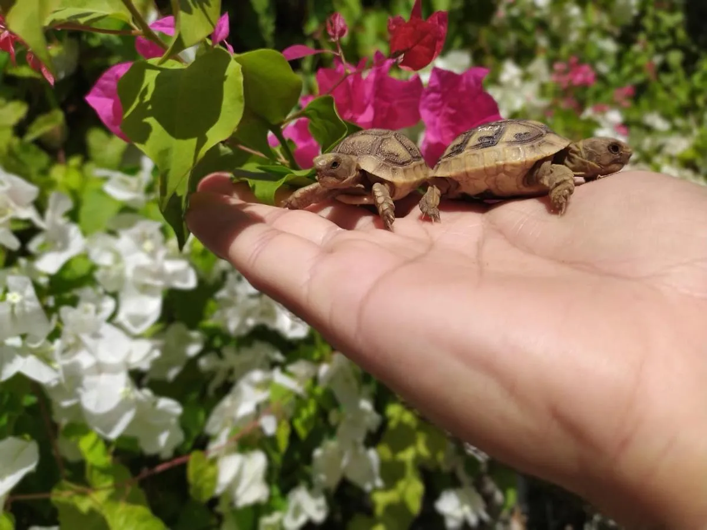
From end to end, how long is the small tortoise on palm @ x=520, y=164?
Around 70 millimetres long.
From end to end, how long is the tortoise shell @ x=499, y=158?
Around 49 millimetres long.
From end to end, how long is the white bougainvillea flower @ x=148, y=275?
Around 39 millimetres long.
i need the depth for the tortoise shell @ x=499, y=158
Maybe 223 millimetres.
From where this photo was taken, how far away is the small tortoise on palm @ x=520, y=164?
Roughly 225 millimetres.
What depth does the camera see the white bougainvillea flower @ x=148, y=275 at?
Approximately 228 millimetres.
